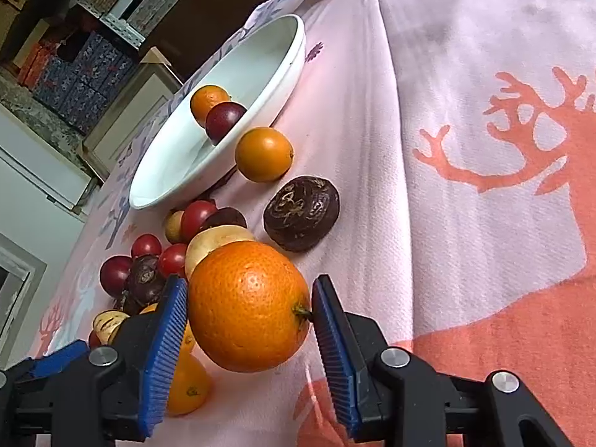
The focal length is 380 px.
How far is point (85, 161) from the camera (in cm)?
170.8
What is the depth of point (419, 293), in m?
0.124
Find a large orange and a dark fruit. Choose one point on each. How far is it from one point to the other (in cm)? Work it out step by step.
Large orange: pixel (246, 298), depth ≈ 11.0 cm
Dark fruit: pixel (225, 114), depth ≈ 29.6 cm
Gap in the image plane ≈ 9.3 cm
Depth gap = 29.6 - 11.0 = 18.6 cm
Straight-line distance = √(gap in the image plane² + depth gap²) = √(9.3² + 18.6²) = 20.8 cm
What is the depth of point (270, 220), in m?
0.195
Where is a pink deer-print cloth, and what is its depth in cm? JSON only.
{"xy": [518, 97], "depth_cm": 13.3}
